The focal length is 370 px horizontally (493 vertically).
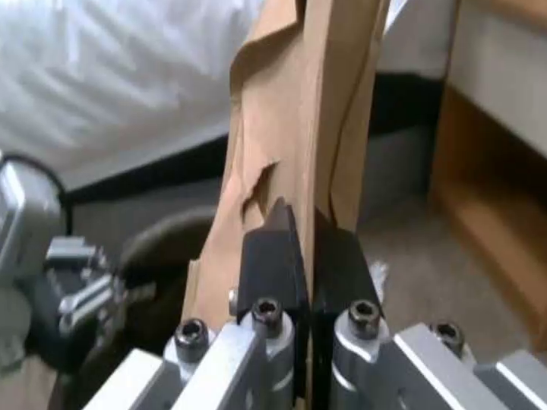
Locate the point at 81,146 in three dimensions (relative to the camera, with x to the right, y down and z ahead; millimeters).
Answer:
(-394, -89, 740)

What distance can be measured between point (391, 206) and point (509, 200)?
27.9cm

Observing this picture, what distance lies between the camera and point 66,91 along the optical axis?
2.276 feet

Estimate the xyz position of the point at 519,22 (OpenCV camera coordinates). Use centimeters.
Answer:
(42.6, -23.8, 66.1)

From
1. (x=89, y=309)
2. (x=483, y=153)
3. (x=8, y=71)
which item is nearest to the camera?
(x=89, y=309)

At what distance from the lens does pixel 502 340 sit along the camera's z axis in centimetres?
75.0

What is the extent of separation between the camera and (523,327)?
0.77 metres

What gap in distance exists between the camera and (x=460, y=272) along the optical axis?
884 millimetres

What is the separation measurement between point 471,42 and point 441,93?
0.415 feet

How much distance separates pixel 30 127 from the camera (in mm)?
697

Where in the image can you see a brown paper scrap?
[305, 102]

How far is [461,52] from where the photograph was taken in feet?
2.69

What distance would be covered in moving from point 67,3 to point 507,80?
818mm

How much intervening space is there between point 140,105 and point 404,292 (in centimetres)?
66.0

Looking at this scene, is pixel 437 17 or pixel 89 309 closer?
pixel 89 309

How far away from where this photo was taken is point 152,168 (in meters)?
0.83

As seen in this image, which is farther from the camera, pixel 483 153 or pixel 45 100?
pixel 483 153

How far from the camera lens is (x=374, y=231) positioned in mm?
1013
